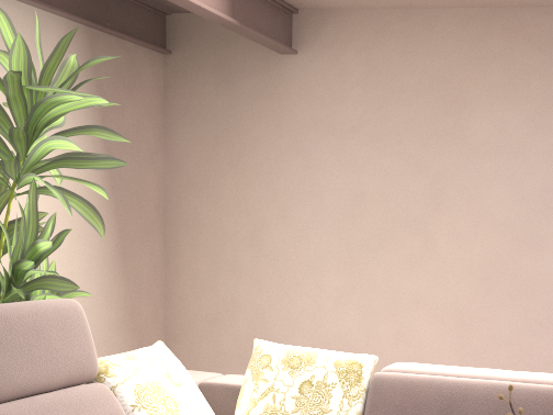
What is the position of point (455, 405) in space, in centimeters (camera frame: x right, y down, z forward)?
(61, 67, 337)

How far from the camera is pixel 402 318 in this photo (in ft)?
16.7

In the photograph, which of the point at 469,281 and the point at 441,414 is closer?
the point at 441,414

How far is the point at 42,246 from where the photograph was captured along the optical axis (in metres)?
3.22

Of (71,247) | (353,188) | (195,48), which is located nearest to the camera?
(71,247)

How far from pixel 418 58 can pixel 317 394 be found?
7.04 feet

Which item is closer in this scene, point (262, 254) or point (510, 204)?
point (510, 204)

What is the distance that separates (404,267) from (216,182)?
1.10m

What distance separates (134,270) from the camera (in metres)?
5.28

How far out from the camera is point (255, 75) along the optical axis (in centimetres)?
541

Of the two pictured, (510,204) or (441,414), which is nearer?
(441,414)

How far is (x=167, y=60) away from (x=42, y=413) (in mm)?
3075

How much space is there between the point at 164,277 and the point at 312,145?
108cm

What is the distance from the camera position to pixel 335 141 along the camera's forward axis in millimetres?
5240

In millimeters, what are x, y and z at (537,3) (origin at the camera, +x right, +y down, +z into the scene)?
(1202, -917, 4824)

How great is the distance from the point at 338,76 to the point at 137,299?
151 cm

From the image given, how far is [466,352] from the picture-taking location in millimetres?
4946

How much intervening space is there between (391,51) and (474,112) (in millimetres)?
512

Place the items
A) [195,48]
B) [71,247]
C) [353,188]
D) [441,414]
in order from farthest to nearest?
[195,48]
[353,188]
[71,247]
[441,414]

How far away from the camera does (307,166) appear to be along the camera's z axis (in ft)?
17.4

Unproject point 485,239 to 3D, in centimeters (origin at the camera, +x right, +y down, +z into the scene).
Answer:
(102, 15, 493)

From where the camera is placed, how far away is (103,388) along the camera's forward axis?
3149mm

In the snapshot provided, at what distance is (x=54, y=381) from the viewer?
9.73 ft
